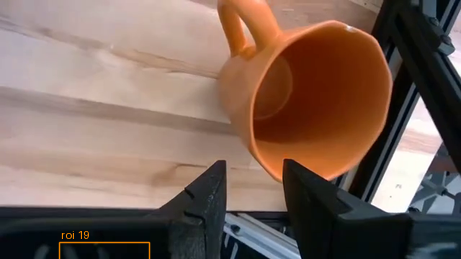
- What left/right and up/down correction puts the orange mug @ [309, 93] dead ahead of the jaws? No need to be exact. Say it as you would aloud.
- five centimetres to the right; two centimetres up
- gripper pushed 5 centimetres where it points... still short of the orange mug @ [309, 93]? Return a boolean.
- true
